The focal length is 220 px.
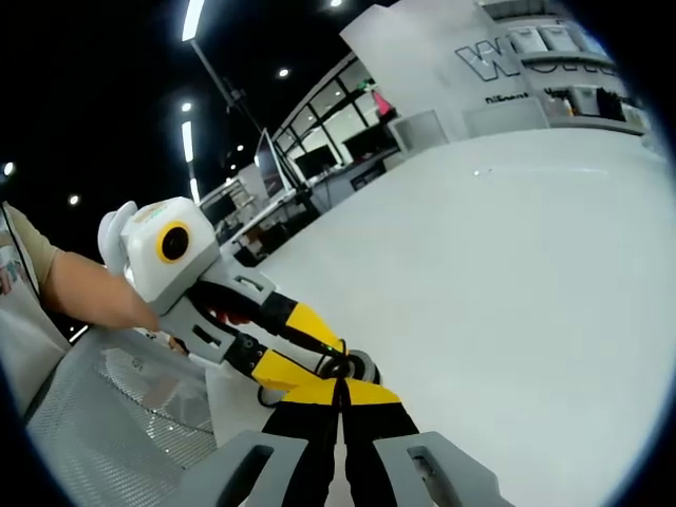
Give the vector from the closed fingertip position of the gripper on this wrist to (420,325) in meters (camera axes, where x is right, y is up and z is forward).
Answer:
(0.058, 0.017, 0.037)

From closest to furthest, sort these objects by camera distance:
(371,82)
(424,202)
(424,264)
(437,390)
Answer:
1. (437,390)
2. (424,264)
3. (424,202)
4. (371,82)

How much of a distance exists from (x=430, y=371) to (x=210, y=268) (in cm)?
17.8

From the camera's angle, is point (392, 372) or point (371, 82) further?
point (371, 82)

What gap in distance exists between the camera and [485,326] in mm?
129

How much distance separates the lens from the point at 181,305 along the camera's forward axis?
13.0 centimetres

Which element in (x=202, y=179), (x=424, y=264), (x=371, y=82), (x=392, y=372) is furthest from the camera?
(x=202, y=179)

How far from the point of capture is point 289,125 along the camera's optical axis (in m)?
3.459

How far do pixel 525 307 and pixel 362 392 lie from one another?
0.130m

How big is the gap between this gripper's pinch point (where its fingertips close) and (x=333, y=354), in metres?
0.022

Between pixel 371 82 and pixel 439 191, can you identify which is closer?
pixel 439 191

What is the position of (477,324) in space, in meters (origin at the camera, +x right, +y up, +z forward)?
(0.097, -0.040, 0.134)

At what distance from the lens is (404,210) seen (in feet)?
1.271

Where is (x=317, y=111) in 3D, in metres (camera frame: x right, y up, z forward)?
(-0.389, 2.606, 3.036)

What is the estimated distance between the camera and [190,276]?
0.430 feet

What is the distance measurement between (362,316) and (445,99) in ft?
7.338

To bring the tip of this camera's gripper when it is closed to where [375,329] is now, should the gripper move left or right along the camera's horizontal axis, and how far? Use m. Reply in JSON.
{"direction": "right", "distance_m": 0.026}

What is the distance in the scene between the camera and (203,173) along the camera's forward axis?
3224 mm

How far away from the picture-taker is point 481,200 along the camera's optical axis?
27.6 cm

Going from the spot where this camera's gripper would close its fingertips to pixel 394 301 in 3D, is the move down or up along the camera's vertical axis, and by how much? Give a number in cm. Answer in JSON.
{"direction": "up", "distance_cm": 3.1}

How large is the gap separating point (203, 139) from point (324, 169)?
196.2 centimetres

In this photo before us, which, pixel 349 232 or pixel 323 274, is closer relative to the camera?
pixel 323 274

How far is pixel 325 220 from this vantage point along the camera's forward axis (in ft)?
2.054

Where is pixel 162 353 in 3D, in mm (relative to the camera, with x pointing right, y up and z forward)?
(-266, -127, 235)

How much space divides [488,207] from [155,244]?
353 millimetres

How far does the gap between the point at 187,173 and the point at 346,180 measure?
2.938 meters

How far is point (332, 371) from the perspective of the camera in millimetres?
137
